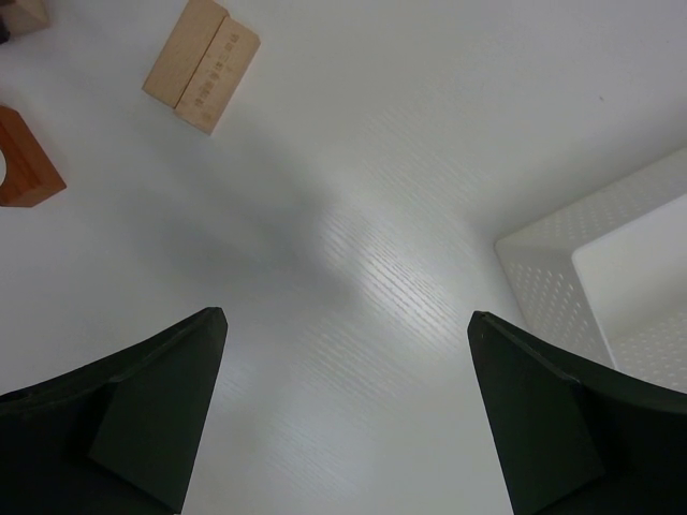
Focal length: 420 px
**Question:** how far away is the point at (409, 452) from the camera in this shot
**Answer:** Close to 13 inches.

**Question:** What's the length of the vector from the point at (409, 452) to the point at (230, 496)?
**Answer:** Roughly 6 inches in a straight line.

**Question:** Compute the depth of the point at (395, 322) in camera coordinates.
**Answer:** 13 inches from the camera.

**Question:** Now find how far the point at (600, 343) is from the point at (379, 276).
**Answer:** Straight line: 6 inches.

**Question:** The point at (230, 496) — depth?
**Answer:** I'd estimate 13 inches.

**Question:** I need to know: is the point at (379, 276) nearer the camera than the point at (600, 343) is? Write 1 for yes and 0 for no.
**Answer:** 0

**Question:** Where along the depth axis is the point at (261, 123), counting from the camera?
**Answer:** Approximately 12 inches.

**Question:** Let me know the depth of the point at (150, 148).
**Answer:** Roughly 12 inches from the viewpoint.

